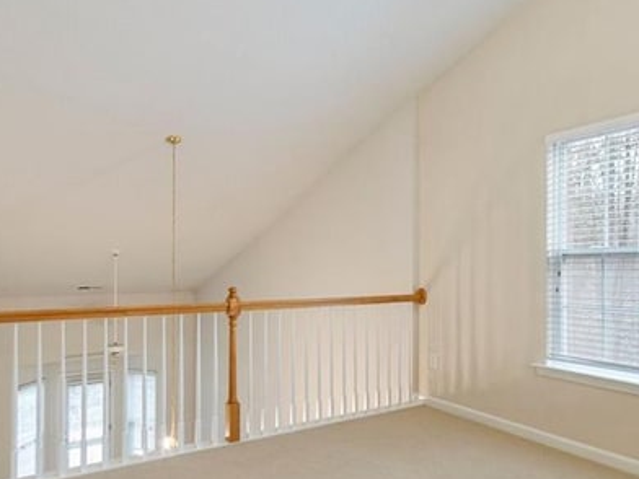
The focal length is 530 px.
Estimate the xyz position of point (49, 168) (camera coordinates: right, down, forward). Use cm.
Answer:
(-209, -54, 422)

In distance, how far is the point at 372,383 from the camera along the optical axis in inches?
176

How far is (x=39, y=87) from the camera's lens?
3397mm

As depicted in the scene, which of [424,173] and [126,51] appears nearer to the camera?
[126,51]

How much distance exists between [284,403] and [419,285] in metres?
2.38

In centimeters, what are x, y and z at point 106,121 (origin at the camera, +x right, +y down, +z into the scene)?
(-149, -82, 384)

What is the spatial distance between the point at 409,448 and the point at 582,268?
151cm

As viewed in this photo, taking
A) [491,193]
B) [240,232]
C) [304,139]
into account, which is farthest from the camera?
[240,232]

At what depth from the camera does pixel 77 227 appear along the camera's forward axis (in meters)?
5.17

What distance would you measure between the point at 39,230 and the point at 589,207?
466 cm

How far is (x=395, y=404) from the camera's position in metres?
4.09

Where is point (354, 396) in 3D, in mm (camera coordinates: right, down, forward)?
(287, 1283, 4269)

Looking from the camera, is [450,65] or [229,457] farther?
[450,65]

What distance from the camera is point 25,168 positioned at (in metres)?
4.15

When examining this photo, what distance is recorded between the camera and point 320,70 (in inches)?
149

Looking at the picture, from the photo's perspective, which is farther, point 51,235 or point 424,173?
point 51,235

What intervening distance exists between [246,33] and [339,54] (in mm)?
668

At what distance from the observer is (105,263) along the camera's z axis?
6.10 m

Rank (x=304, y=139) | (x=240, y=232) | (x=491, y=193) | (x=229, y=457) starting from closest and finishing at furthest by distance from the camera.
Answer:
(x=229, y=457) < (x=491, y=193) < (x=304, y=139) < (x=240, y=232)

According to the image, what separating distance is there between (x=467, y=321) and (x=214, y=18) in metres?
2.59

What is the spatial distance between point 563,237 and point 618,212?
1.19 feet

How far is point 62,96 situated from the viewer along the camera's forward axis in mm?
3521

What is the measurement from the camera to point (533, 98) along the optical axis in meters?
3.44
